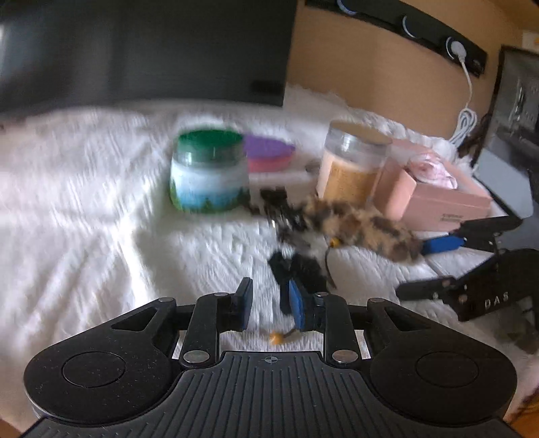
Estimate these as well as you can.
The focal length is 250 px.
Edge to edge, the green-lidded jar spans 2.9in.
From the pink box at x=427, y=207 to the green-lidded jar at x=210, y=169 it is 10.1in.
Of the green-lidded jar and the pink box, the one in front from the camera's view is the green-lidded jar.
